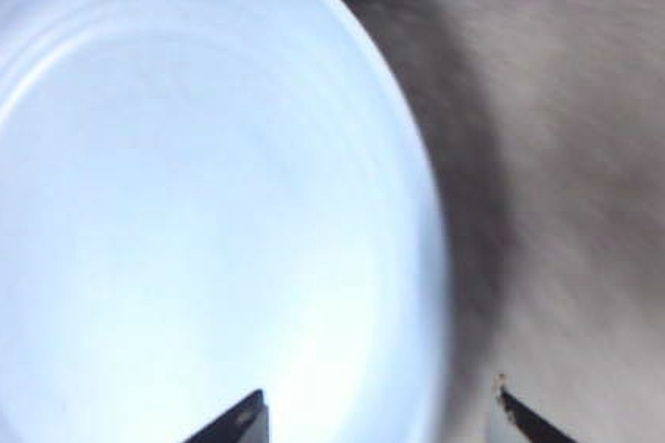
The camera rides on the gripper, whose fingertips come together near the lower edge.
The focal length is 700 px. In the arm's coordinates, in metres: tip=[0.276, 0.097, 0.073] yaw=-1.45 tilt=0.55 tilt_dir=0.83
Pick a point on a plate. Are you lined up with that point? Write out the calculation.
Plate: pixel (155, 202)
Going straight down, the gripper lands at: (470, 396)
Offset right in the image ≈ -0.094 m
Offset up in the image ≈ 0.053 m
Image right, in the arm's axes = (cos(yaw), sin(yaw)) = (cos(-1.45), sin(-1.45)) = (0.121, -0.993)
Image up, in the arm's axes = (-sin(yaw), cos(yaw)) = (0.993, 0.121)
Move = offset right × image right + offset up × image up = -0.094 × (0.121, -0.993) + 0.053 × (0.993, 0.121) = (0.041, 0.100) m
New position = tip + move = (0.276, 0.097) + (0.041, 0.100) = (0.317, 0.197) m
Distance to move = √(0.041² + 0.100²) = 0.108 m
Lined up (within 0.02 m)? 0.108 ≥ 0.02, so no
